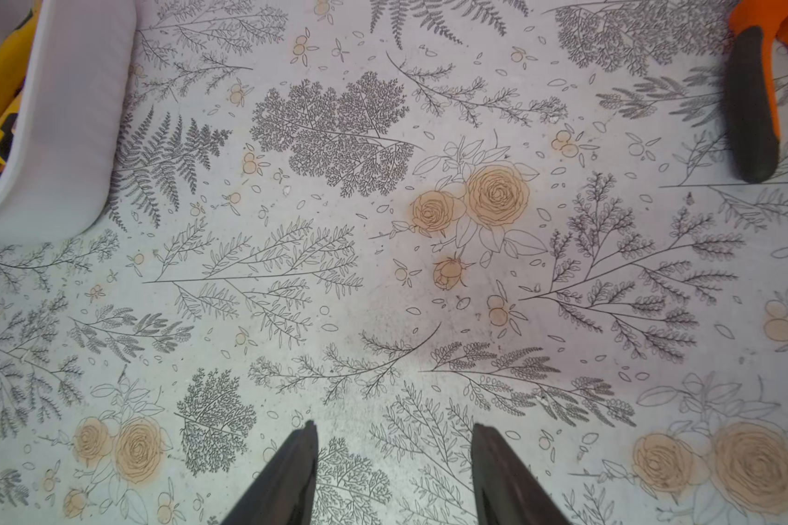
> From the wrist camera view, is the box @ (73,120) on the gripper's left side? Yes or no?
Yes.
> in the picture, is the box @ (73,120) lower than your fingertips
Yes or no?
No.
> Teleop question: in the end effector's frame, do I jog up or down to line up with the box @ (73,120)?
up
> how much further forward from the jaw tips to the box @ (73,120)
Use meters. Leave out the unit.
0.17
